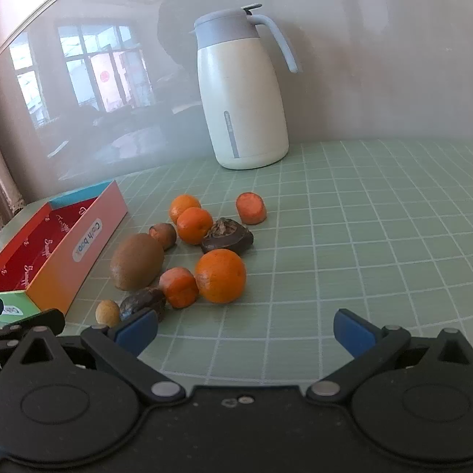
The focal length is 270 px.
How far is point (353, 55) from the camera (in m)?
0.362
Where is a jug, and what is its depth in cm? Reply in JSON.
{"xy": [237, 81], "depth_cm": 32.9}
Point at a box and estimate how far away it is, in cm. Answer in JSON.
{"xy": [31, 263], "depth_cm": 33.2}
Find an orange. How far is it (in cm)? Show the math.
Pixel: (219, 273)
Opposite edges: (220, 249), (220, 303)
Size in pixels = 303 − 249 = 54 px
True size ≈ 4.1 cm
Depth = focal length × true size ÷ size in pixels = 270 × 4.1 ÷ 54 = 20.5 cm
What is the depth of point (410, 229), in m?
0.235
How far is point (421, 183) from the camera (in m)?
0.293
